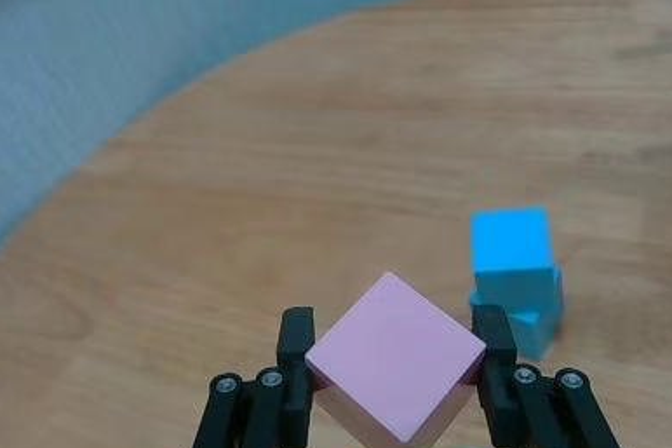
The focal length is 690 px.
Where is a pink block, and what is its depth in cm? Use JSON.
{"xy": [396, 363], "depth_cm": 15.3}
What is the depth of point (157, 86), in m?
0.53
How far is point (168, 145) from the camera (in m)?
0.48
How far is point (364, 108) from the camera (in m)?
0.45
